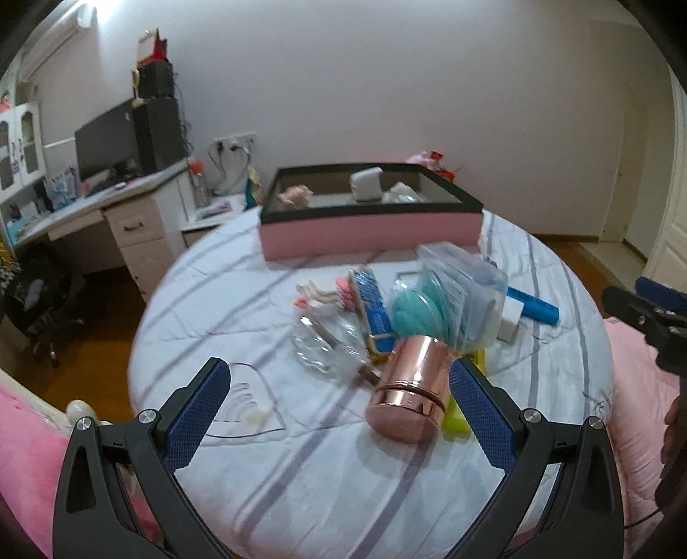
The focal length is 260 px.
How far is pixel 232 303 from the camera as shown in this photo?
0.782 ft

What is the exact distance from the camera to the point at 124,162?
1.00m

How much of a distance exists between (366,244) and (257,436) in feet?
0.76

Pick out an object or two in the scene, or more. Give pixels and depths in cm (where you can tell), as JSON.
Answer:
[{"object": "blue pack", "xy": [374, 307], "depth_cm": 20.1}, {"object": "rose-gold metal cylinder", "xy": [411, 398], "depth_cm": 11.9}, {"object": "pink box", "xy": [368, 234], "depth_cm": 29.8}, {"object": "round table", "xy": [239, 463], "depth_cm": 12.1}, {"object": "crumpled clear wrapper", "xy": [328, 348]}]

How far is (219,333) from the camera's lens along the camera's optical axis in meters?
0.21

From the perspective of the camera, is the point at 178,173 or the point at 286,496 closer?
the point at 286,496

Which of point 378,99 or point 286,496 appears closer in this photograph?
point 286,496

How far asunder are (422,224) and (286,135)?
48.74 inches

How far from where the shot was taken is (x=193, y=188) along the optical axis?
3.916 feet

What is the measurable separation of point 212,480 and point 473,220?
36.8 cm

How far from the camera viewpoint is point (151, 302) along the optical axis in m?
0.24

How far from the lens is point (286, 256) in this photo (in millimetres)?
302

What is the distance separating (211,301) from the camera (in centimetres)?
24.0

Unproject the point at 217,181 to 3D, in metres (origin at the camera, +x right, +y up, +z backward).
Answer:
(-0.676, 0.573, -1.313)

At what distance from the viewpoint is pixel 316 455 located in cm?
12.8

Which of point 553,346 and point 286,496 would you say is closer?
point 286,496

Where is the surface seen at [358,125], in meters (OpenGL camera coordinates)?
(0.116, 0.848, -1.247)

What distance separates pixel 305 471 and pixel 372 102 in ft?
4.96
